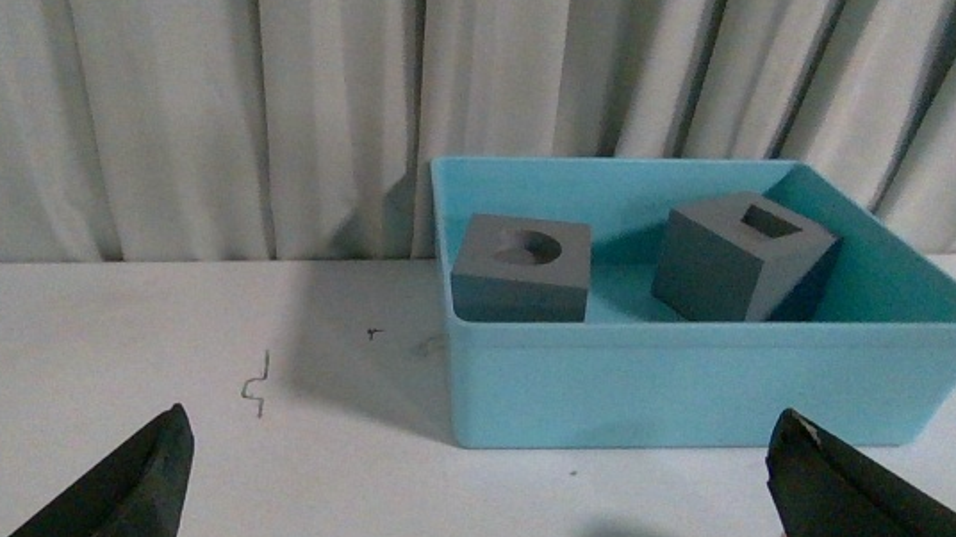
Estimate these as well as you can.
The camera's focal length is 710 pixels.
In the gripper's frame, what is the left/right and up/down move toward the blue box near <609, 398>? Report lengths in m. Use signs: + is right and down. [0.113, 0.205]
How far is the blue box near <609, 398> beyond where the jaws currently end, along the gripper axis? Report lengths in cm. 24.5
